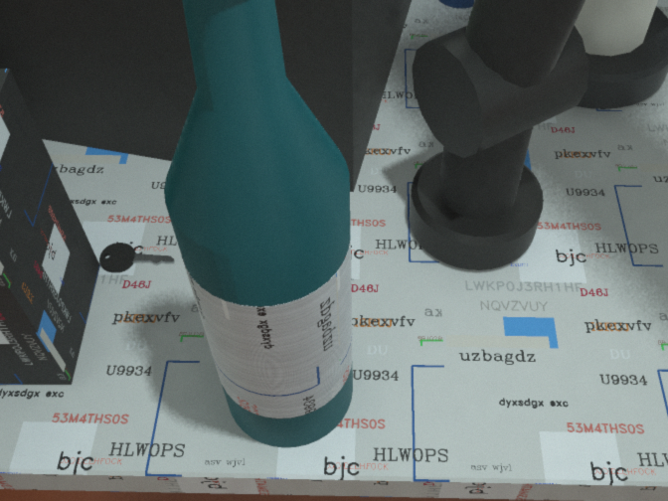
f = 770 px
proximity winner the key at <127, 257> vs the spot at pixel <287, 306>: The spot at pixel <287, 306>.
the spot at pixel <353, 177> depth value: 548 mm.
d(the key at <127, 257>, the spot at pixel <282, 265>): 251 mm.
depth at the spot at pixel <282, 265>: 305 mm.
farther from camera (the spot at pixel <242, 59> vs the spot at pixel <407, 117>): The spot at pixel <407, 117>.
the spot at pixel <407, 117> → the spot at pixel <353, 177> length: 89 mm.
